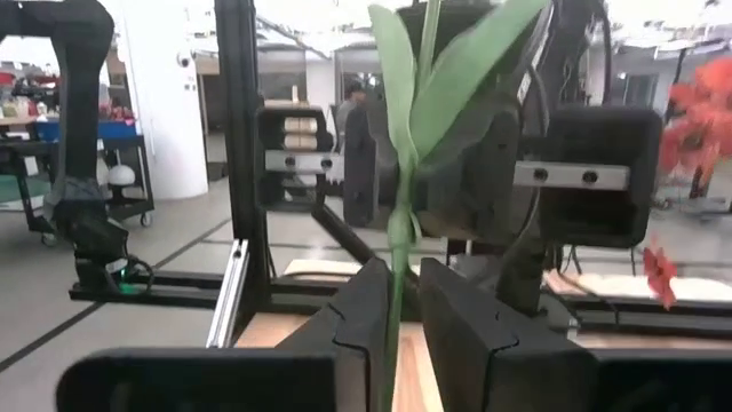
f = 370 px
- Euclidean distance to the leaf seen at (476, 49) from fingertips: 7.0 cm
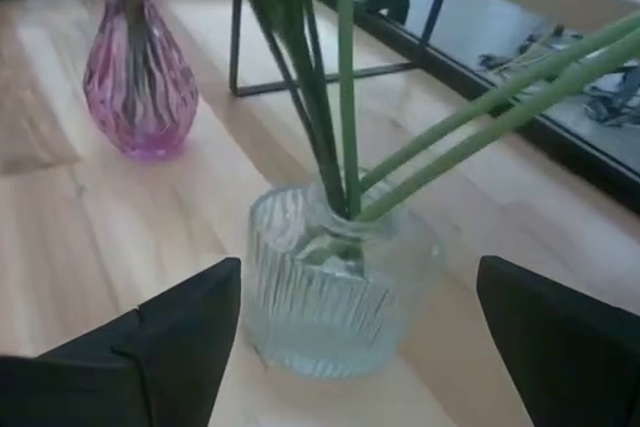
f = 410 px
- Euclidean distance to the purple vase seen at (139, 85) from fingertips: 17.1 cm
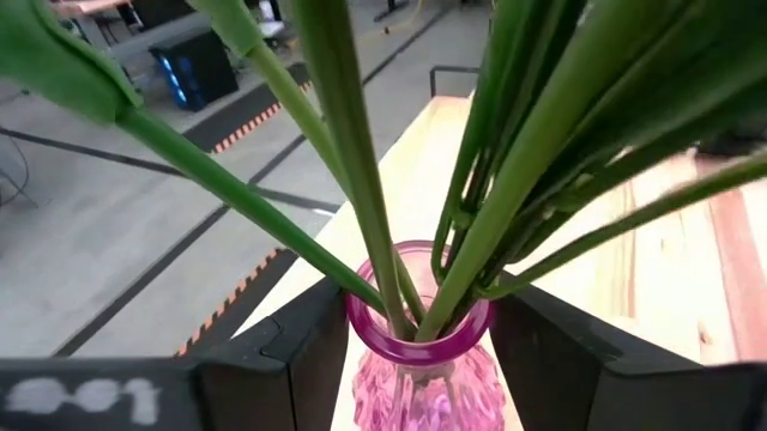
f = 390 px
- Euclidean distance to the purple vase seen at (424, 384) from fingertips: 2.6 cm
